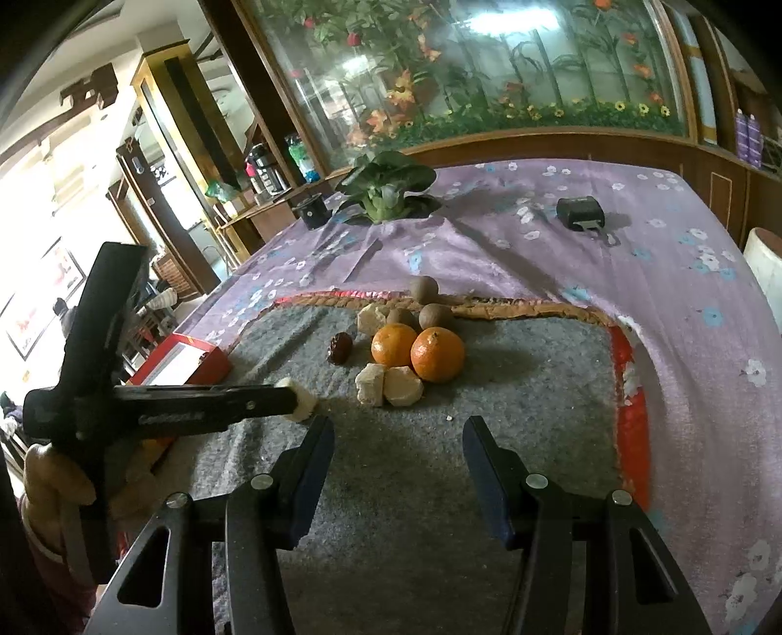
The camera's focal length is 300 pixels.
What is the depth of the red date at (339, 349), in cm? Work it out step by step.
True size ≈ 2.8 cm
Edges: (334, 365), (346, 331)
Apparent size = √((346 - 334)² + (365 - 331)²) = 36 px
Distance from the camera = focal length × true size / apparent size = 300 × 2.8 / 36 = 23.3 cm
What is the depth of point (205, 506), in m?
0.06
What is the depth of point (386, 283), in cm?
29.3
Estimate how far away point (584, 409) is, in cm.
14.1
